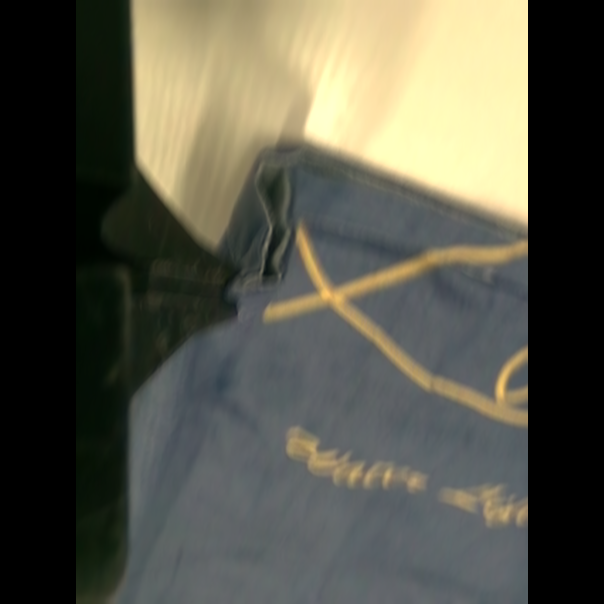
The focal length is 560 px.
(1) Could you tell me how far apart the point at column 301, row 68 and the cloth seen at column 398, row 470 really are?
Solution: roughly 211 millimeters
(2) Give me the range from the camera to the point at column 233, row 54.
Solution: roughly 154 millimeters
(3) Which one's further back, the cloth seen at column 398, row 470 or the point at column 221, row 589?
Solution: the point at column 221, row 589
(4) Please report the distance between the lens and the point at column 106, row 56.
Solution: roughly 34 millimeters
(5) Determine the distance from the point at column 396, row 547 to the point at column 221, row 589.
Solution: roughly 145 millimeters
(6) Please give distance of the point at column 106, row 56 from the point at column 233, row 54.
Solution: roughly 132 millimeters
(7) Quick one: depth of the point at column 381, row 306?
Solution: roughly 220 millimeters
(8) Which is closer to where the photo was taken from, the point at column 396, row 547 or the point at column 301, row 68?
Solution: the point at column 301, row 68
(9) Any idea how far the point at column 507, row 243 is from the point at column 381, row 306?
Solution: roughly 52 millimeters
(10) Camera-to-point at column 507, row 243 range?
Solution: roughly 196 millimeters
